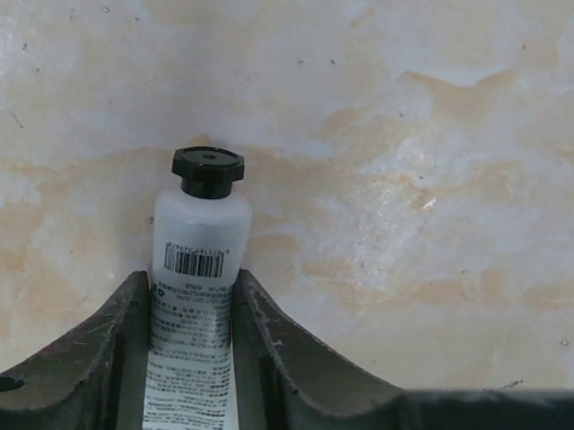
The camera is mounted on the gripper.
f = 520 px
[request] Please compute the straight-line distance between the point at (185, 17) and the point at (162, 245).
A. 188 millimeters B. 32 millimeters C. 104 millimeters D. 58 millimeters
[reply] D
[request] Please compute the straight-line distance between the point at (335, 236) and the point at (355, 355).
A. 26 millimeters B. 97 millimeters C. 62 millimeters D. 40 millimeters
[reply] D
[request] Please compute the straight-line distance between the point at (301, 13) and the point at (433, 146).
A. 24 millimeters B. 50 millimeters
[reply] B
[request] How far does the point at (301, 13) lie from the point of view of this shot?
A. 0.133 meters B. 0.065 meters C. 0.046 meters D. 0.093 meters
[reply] A
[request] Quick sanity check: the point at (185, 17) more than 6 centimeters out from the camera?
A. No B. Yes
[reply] B
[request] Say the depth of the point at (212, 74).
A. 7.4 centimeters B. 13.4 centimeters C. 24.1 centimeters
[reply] B
